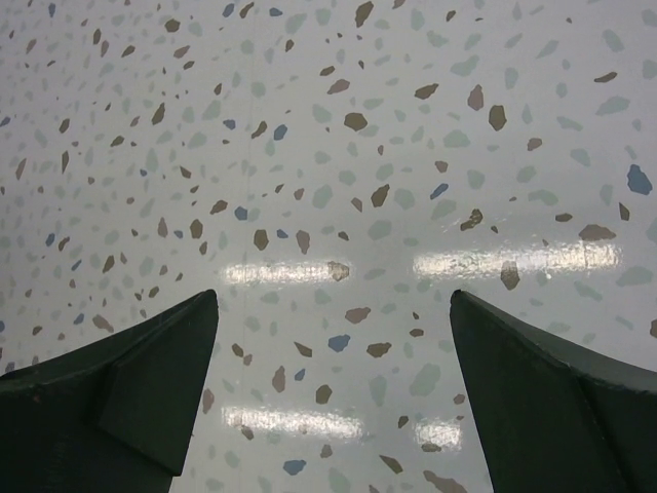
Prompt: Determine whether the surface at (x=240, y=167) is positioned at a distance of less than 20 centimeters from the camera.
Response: No.

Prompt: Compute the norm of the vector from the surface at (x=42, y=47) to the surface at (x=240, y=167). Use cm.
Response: 35.8 centimeters or so.

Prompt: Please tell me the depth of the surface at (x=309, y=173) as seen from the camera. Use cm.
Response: Maybe 34.9 centimeters.

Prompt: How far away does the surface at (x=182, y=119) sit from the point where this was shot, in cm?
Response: I'd estimate 40.6 centimeters.

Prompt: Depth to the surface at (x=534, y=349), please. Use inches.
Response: It's about 3.5 inches away.

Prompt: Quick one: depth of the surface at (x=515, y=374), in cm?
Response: It's about 9.5 centimeters away.

